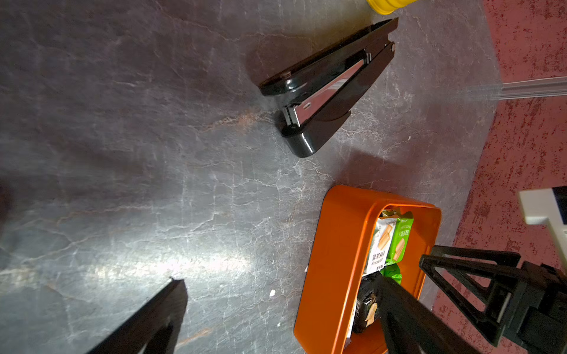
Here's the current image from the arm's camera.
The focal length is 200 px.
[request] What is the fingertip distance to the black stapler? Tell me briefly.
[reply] roughly 14 centimeters
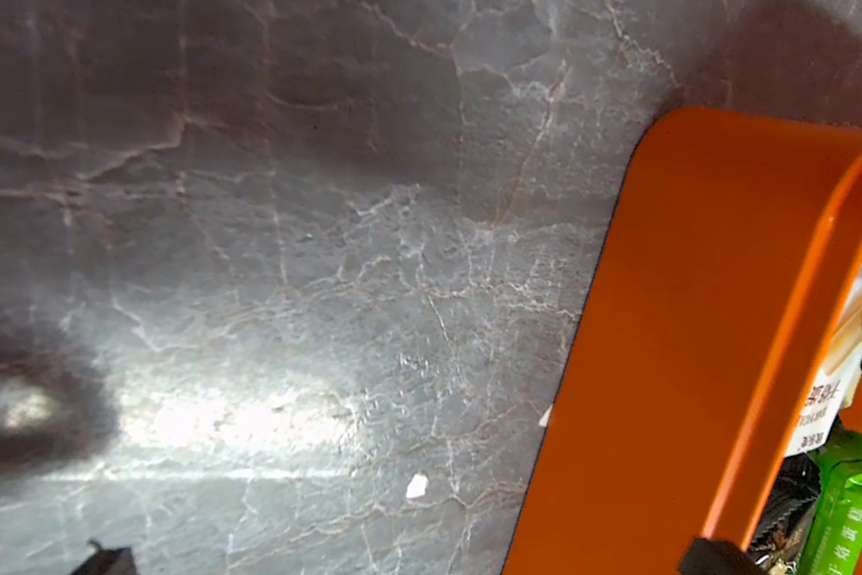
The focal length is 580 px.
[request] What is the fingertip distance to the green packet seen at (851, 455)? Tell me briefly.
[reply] roughly 23 centimeters
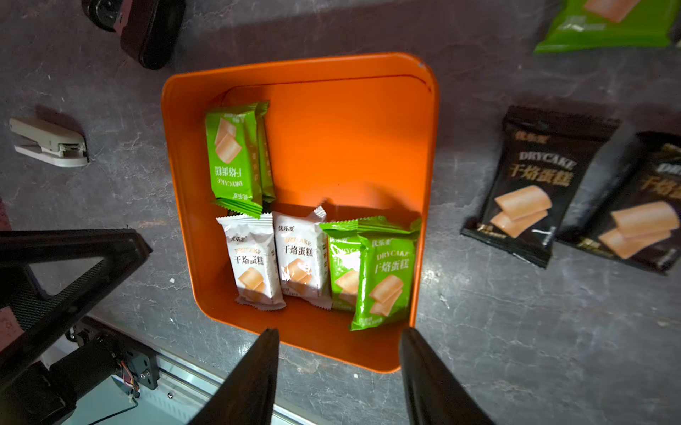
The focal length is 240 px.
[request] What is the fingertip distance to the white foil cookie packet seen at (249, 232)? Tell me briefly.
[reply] roughly 14 centimeters
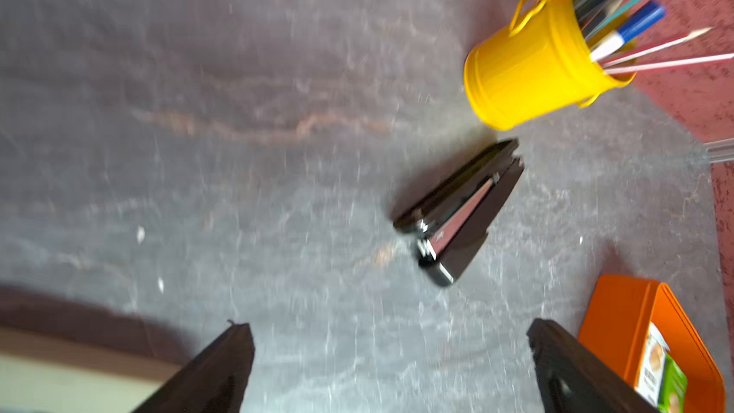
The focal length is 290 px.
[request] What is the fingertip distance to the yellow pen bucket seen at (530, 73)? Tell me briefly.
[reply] roughly 23 centimeters
